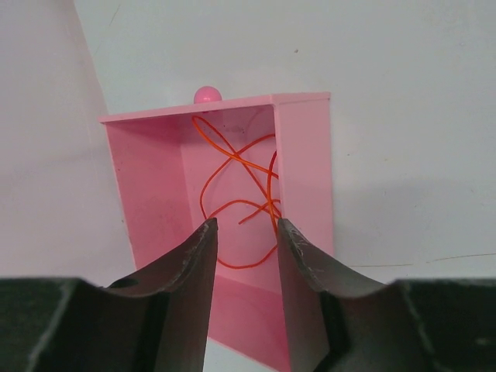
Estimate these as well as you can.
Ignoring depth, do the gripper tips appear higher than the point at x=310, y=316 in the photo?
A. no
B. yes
B. yes
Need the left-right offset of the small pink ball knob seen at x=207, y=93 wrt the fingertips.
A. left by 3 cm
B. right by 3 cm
A. left by 3 cm
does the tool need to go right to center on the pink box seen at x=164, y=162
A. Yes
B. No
B. No
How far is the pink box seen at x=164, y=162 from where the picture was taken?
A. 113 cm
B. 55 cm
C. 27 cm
C. 27 cm
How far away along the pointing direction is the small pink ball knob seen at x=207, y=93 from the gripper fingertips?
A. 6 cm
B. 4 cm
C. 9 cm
C. 9 cm
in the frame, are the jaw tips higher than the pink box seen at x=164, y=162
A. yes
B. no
B. no
